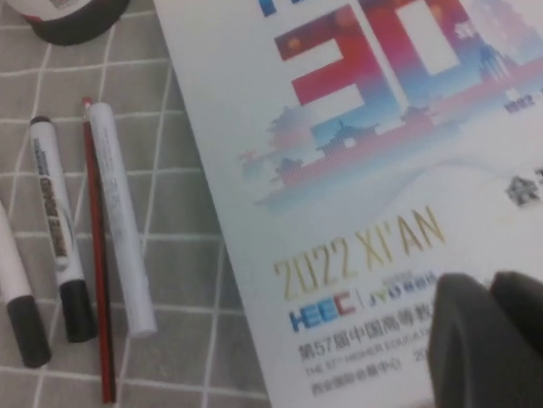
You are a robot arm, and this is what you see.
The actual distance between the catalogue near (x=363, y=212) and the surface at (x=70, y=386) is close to 181 millimeters.
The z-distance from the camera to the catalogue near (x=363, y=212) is 306 millimeters.
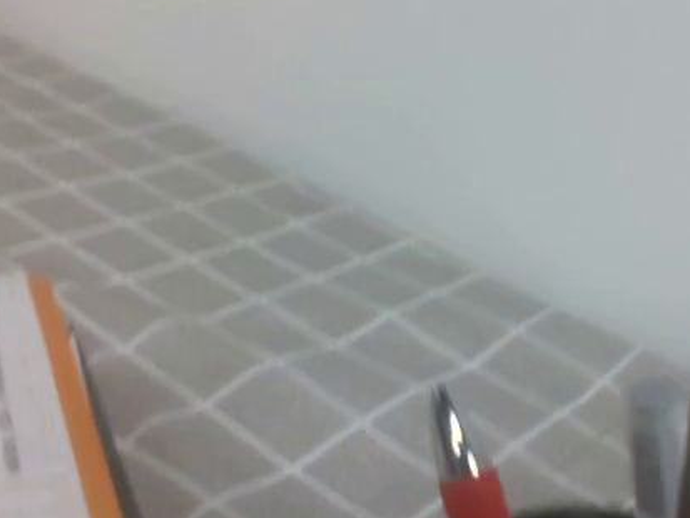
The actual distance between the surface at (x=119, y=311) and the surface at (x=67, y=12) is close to 378 millimeters.
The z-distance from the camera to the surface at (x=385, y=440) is 410 millimeters.
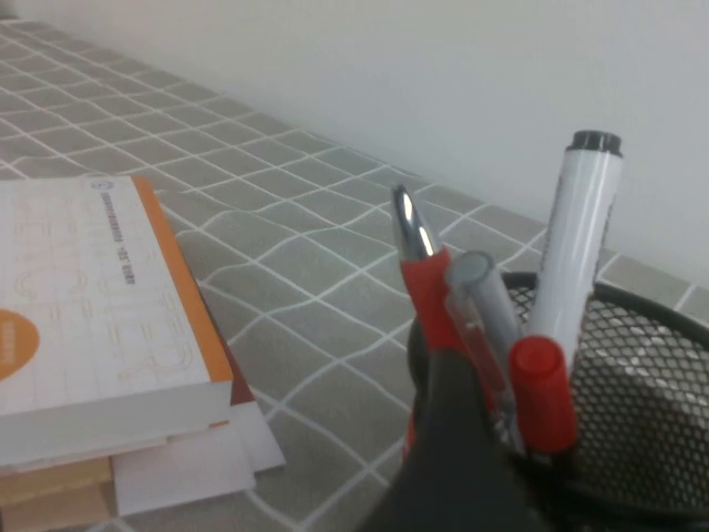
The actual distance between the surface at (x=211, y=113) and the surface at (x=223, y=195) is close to 186 millimeters.
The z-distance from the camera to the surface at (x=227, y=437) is 272 millimeters.
